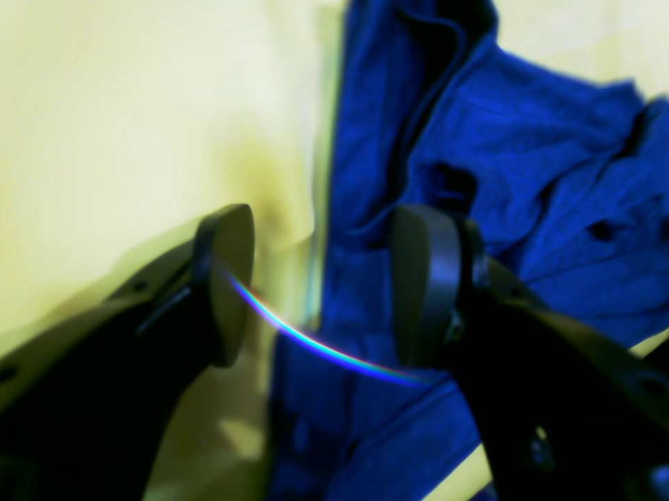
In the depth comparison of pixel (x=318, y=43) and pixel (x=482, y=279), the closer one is pixel (x=482, y=279).
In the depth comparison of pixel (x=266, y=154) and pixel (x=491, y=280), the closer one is pixel (x=491, y=280).
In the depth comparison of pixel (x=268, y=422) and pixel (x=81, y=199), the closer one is pixel (x=81, y=199).
